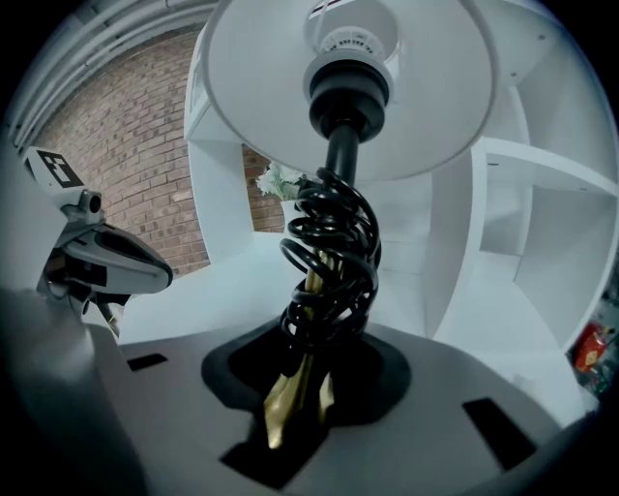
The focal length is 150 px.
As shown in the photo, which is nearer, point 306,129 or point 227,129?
point 306,129

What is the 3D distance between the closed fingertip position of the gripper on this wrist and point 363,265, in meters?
0.063

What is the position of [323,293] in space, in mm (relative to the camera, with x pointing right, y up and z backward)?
(7, -25, -75)

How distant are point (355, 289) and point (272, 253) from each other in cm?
54.2

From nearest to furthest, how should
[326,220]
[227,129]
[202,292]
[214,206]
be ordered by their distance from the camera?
[326,220], [202,292], [227,129], [214,206]

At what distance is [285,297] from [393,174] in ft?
0.971

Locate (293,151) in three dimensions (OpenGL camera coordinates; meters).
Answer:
(-0.018, 0.102, -0.142)

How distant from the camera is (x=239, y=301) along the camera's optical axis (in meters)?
0.309

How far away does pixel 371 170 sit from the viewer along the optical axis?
5.51 inches

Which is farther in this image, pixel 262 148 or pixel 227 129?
pixel 227 129

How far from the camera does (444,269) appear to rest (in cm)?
15.6

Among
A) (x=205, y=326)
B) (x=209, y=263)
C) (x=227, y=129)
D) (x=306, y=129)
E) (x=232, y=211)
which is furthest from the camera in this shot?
(x=209, y=263)

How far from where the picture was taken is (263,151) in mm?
135

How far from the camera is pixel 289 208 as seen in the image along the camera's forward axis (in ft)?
1.066

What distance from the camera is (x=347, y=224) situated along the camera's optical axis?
0.079 m

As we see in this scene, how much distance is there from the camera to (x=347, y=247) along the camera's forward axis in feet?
0.252

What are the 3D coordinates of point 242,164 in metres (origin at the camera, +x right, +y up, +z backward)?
(-0.307, 0.370, -0.581)

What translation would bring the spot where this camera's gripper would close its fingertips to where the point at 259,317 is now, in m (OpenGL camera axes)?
(-0.090, -0.085, -0.152)

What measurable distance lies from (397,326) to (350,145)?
257 mm

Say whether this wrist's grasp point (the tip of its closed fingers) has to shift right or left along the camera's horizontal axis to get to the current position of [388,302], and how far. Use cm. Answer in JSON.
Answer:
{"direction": "right", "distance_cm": 16.0}

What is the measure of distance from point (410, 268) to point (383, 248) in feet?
0.293

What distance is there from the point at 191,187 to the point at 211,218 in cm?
32.6

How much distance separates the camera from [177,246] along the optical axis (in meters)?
0.665

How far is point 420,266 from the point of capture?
0.317m

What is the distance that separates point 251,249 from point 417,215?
2.426 feet

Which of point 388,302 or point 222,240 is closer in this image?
point 388,302

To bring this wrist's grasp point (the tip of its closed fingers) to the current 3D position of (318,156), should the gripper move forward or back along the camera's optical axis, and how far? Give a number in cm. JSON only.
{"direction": "forward", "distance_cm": 3.8}
